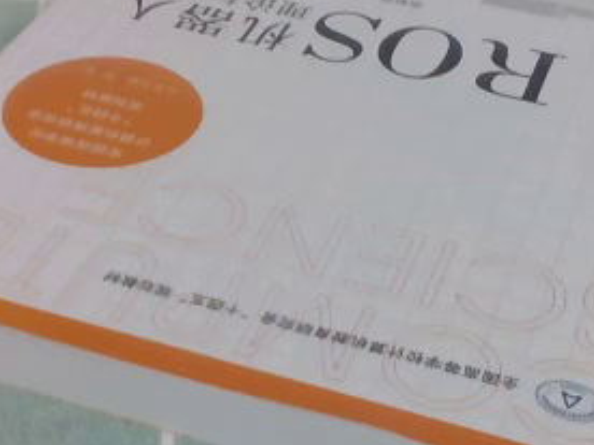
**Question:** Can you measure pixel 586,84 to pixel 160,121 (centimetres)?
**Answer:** 11.7 cm.

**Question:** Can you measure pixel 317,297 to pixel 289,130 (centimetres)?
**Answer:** 6.5 cm.

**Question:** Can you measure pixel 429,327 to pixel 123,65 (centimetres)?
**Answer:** 12.6 cm.

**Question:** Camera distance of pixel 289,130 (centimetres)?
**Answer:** 33.8 cm.

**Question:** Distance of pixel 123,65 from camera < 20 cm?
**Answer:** No.

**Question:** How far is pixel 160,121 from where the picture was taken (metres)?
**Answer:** 0.338 m.

